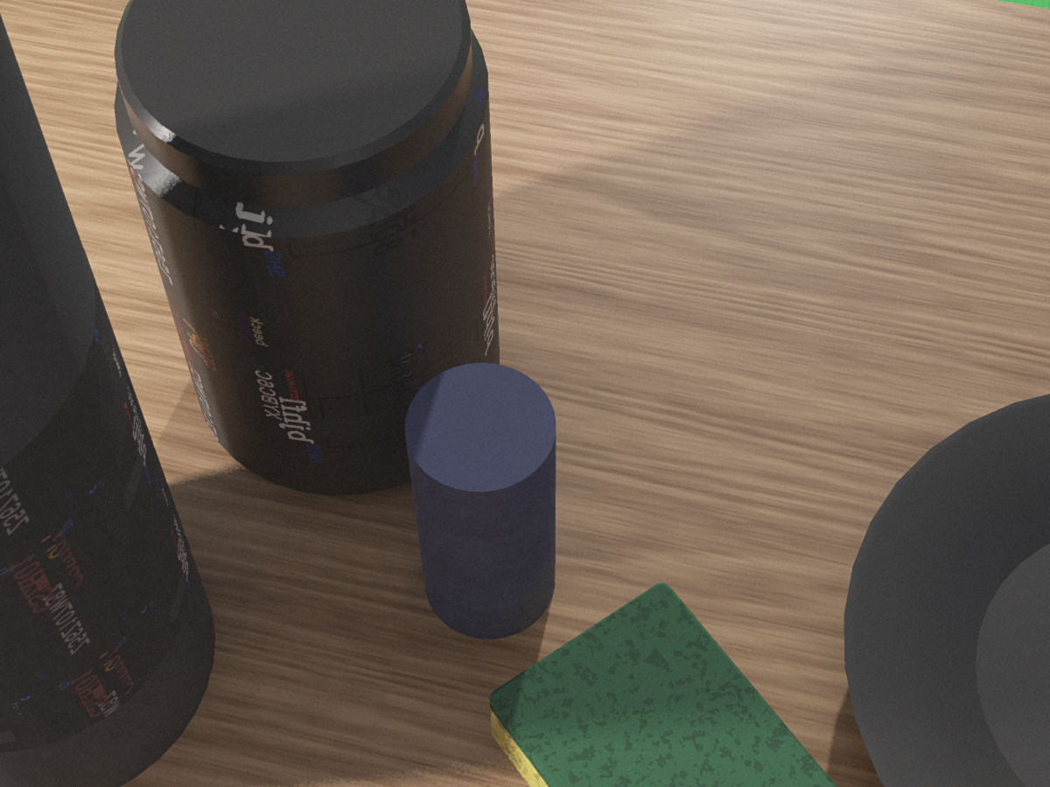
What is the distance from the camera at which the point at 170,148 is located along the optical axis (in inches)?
16.01

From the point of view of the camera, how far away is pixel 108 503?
38.9cm

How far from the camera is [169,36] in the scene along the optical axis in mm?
421

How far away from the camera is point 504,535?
1.469 ft

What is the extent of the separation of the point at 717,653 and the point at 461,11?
17.3 centimetres

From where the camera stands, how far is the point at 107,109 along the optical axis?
0.601m

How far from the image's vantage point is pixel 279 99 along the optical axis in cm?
41.0

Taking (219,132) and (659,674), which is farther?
(659,674)

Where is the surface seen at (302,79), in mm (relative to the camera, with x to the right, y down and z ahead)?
(-50, -71, 413)

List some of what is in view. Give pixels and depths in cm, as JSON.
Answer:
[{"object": "jar", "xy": [314, 217], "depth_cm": 41.3}]

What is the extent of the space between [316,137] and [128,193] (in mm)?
195

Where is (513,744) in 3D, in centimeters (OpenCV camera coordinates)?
(-0.3, 8.9, 46.3)

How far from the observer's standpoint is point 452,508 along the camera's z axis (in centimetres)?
43.7

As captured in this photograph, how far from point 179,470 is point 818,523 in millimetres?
183

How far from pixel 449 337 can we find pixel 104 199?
0.535 ft

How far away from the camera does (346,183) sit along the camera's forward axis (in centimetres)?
40.7

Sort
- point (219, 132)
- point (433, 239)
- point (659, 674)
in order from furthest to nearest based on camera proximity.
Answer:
point (659, 674) > point (433, 239) > point (219, 132)

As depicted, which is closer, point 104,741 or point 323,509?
point 104,741
